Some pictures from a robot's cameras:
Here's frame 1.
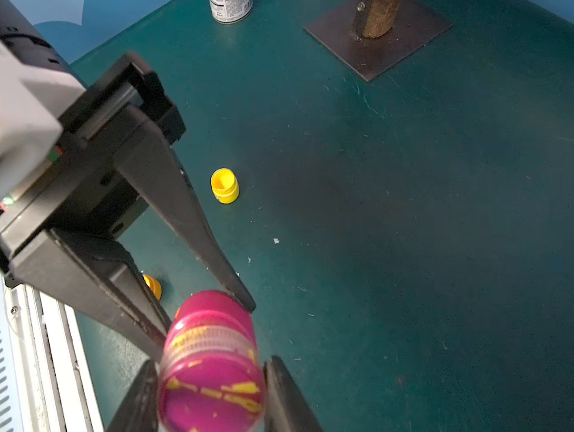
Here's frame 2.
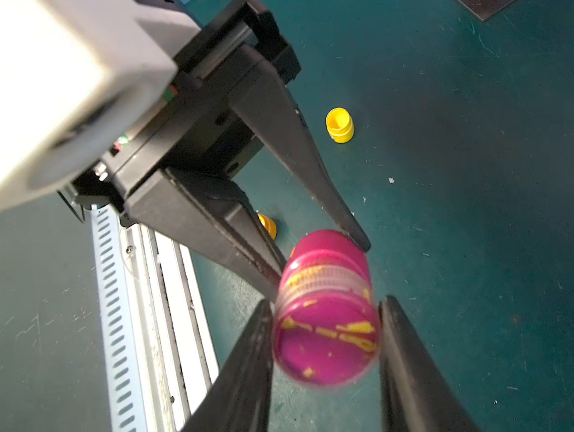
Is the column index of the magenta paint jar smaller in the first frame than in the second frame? Yes
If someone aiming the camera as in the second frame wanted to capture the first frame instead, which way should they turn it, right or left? Right
